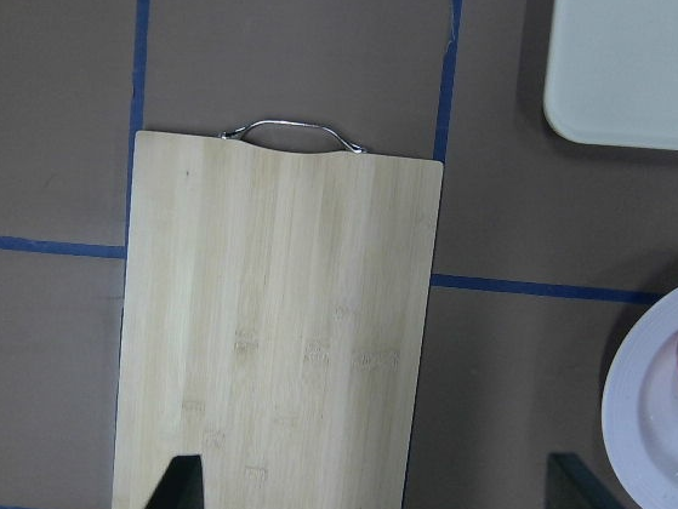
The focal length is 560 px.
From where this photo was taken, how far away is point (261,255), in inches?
The depth is 17.8 in.
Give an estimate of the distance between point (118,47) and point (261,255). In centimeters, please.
The distance is about 19.9 cm.
